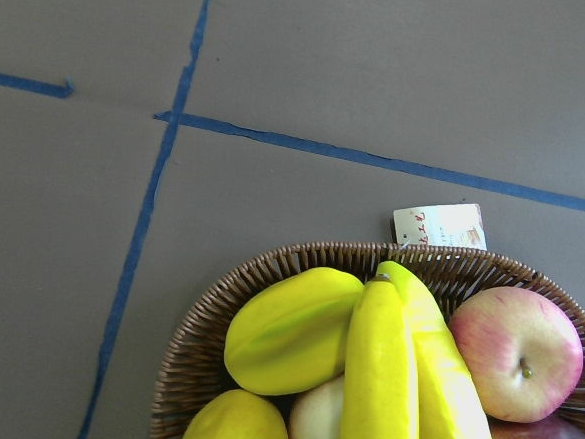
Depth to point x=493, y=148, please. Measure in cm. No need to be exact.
Estimated at 38 cm.
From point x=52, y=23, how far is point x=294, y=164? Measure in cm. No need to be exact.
Best guess: 24 cm.
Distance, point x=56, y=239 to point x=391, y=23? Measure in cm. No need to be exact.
I get 33 cm.
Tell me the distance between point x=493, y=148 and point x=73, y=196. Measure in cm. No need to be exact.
34 cm or so.
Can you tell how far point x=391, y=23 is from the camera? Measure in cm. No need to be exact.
40 cm.
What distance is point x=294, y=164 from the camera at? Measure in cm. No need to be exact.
Maybe 37 cm.
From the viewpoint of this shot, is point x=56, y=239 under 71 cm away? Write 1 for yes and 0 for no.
1
